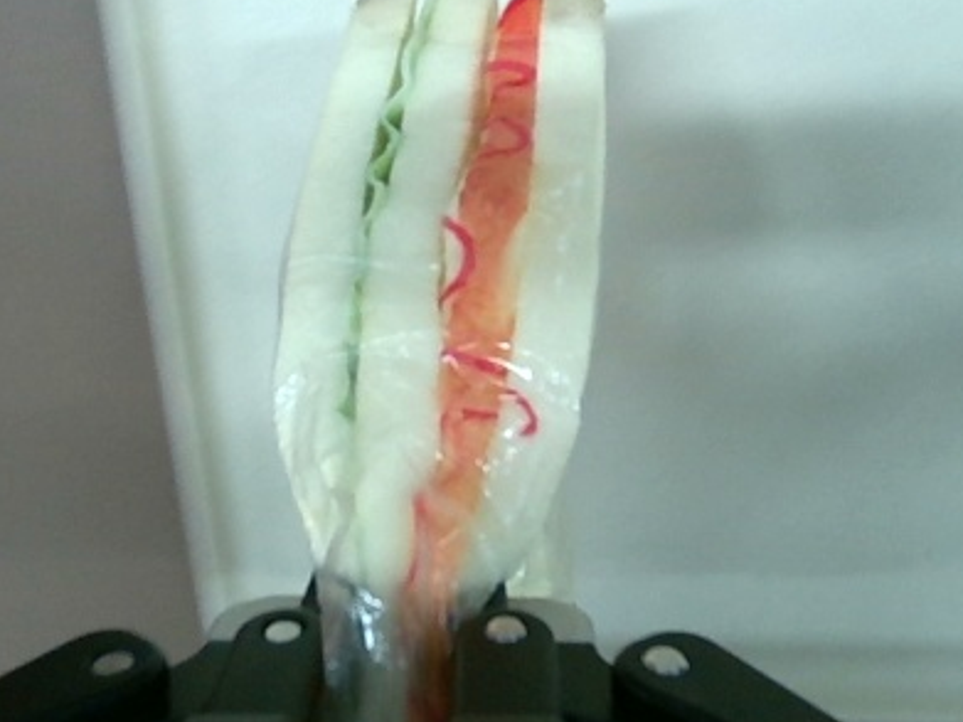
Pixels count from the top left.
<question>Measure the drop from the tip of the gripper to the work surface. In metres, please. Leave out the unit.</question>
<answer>0.093</answer>
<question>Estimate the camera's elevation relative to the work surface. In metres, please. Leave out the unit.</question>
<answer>0.235</answer>
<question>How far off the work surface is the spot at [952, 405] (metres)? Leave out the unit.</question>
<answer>0.000</answer>
